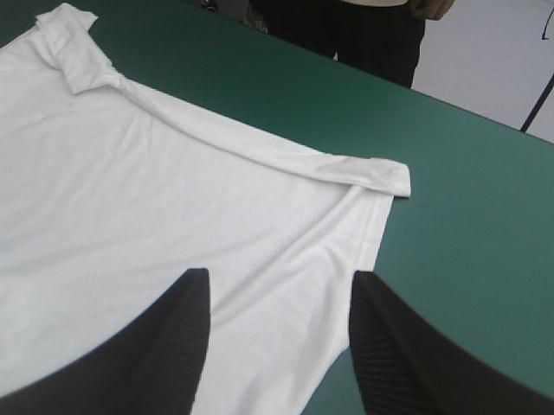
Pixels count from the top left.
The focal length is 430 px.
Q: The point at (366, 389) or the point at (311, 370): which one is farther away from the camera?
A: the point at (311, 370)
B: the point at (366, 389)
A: A
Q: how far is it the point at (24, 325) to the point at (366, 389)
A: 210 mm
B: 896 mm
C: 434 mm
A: C
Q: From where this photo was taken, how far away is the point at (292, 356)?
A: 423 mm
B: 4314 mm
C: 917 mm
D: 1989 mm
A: A
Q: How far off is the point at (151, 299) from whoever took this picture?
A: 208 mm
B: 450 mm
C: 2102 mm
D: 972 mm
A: B
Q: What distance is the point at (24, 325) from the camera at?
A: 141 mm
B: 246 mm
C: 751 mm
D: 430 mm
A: D
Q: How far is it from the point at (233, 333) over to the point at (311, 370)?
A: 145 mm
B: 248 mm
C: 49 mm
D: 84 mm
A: D
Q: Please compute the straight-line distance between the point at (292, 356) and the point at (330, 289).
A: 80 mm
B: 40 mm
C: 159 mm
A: A
